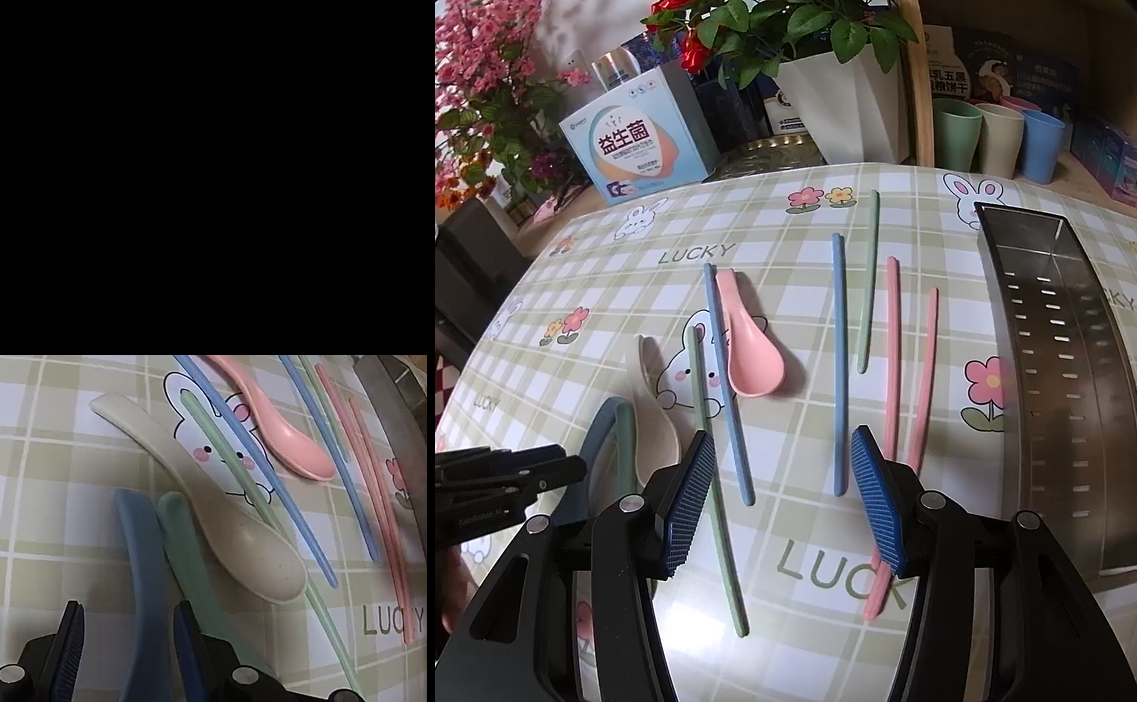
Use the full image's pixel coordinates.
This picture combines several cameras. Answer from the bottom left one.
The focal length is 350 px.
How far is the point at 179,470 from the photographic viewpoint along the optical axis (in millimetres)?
177

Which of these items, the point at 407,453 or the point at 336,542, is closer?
the point at 336,542

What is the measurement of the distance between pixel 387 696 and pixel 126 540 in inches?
8.20

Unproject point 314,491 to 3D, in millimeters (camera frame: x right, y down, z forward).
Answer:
(70, -24, 230)

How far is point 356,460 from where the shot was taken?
0.890 feet

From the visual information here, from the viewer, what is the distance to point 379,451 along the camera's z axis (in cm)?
30.2

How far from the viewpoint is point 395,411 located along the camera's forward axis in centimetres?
30.7

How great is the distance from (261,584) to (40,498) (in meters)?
0.115

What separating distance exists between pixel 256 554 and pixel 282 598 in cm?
2.7

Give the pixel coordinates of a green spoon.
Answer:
(184, 552)

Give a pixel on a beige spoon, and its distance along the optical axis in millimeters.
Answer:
[219, 506], 179 millimeters

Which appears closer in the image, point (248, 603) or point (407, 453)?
point (248, 603)

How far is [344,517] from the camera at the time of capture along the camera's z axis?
236 mm

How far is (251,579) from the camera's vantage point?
6.72 inches

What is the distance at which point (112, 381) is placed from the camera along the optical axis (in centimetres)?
18.8

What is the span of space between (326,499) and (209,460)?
9.2 cm

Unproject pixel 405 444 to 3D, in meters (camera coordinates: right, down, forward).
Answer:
(0.197, -0.079, 0.300)

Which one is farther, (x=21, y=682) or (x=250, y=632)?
(x=250, y=632)

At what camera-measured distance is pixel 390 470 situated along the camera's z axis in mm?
299
